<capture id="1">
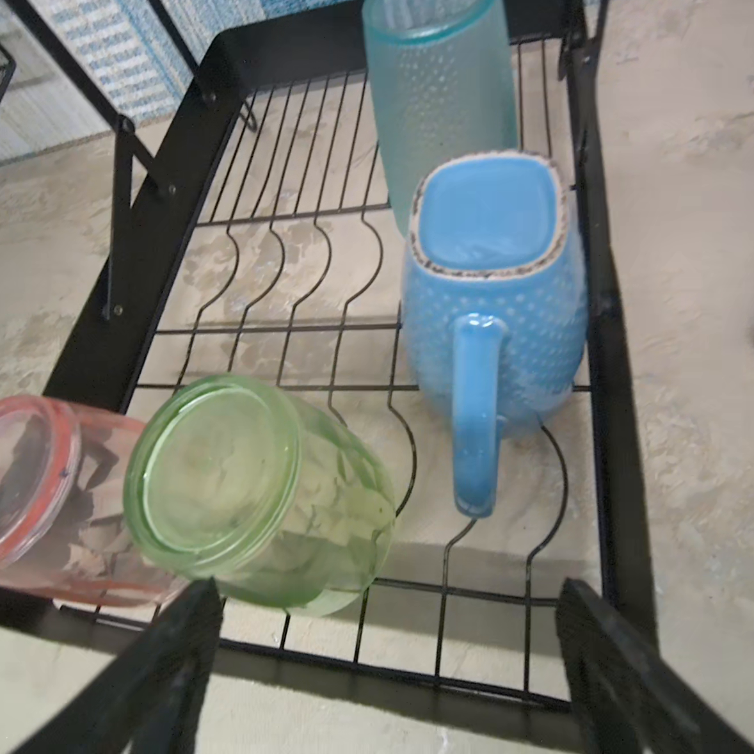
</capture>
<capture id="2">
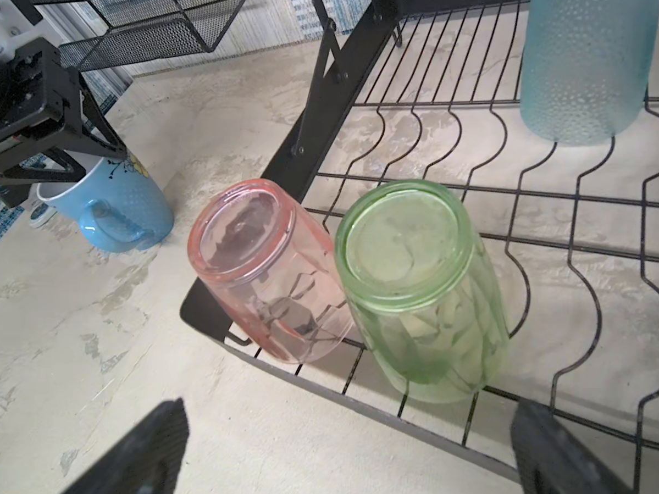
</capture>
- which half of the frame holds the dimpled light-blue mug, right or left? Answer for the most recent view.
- Left.
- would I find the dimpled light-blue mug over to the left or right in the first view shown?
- Right.
